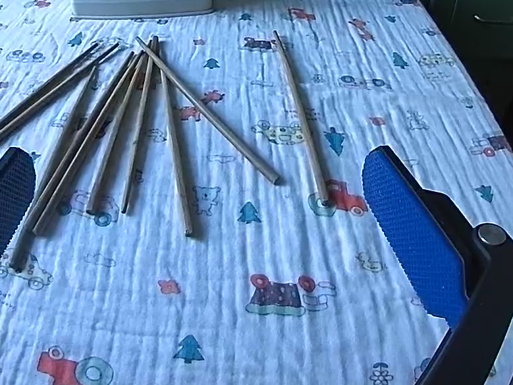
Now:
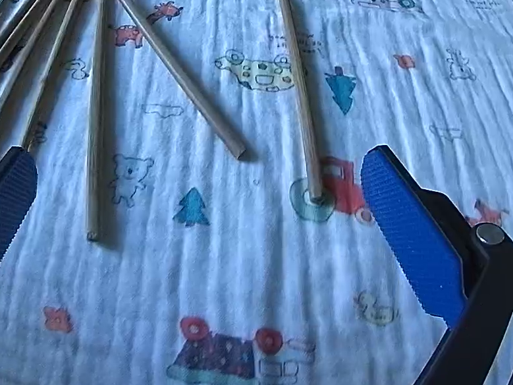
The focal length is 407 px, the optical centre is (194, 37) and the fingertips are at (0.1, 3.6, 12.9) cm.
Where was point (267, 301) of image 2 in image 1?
[302, 261]
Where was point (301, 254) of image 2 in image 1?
[319, 234]
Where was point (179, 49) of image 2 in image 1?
[226, 121]
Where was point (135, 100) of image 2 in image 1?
[202, 154]
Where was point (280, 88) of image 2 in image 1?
[295, 142]
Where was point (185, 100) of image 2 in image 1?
[235, 151]
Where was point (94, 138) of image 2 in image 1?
[180, 177]
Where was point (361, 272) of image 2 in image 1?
[357, 242]
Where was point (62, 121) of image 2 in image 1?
[153, 168]
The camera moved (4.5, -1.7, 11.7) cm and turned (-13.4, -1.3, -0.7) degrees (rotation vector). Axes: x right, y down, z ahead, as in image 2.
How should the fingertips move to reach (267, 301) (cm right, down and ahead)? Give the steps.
In image 1: (302, 261)
Lens distortion: large, but it has little effect on this depth
Without the rotation = (302, 261) rotated by (13.4, 1.3, 0.7) degrees = (300, 151)
Shift in y = 151 - 301 = -150 px
Pixels from centre = 151 - 37 = 114 px
Depth = (focal length * move down - pixels from centre * move ahead) / shift = (407 * (-1.7) - 114 * 11.7) / (-150) = (-691.9 - 1333.8) / (-150) = -2025.7 / (-150) = 13.5 cm
Right of the camera: about 2.9 cm
Down from the camera: about 10.5 cm
From the fingertips = (right, down, depth) - fingertips = (2.9, 10.5, 13.5) - (0.1, 3.6, 12.9) = (2.8, 6.9, 0.6) cm
Between the fingers? no
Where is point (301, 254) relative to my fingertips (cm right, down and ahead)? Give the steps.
In image 1: (319, 234)
Lens distortion: large, but it has little effect on this depth
Without the rotation = (319, 234) rotated by (13.4, 1.3, 0.7) degrees = (317, 129)
Shift in y = 129 - 254 = -125 px
Pixels from centre = 129 - 37 = 92 px
Depth = (focal length * move down - pixels from centre * move ahead) / shift = (407 * (-1.7) - 92 * 11.7) / (-125) = (-691.9 - 1076.4) / (-125) = -1768.3 / (-125) = 14.1 cm
Right of the camera: about 4.3 cm
Down from the camera: about 8.6 cm
From the fingertips = (right, down, depth) - fingertips = (4.3, 8.6, 14.1) - (0.1, 3.6, 12.9) = (4.2, 5.0, 1.2) cm
Between the fingers? no
